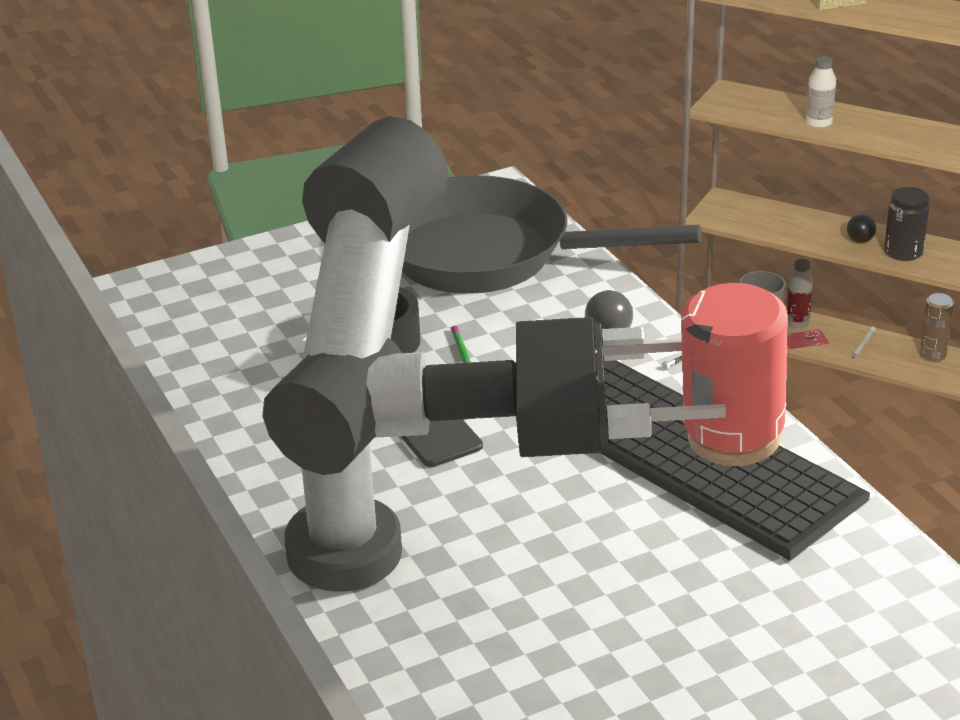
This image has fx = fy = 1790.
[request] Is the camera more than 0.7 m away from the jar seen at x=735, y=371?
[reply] Yes.
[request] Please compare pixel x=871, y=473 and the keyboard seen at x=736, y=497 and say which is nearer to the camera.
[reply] The keyboard seen at x=736, y=497.
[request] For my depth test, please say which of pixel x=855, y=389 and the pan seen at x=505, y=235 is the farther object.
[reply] Pixel x=855, y=389.
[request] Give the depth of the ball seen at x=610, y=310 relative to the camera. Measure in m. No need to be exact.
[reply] 2.0 m.
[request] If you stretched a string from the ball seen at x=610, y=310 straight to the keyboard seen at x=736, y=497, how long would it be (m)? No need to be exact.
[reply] 0.3 m.
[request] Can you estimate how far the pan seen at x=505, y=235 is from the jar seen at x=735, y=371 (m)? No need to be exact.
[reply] 0.9 m.
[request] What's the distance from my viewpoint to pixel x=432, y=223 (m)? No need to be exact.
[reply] 2.3 m.
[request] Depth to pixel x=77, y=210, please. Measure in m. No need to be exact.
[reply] 4.2 m.
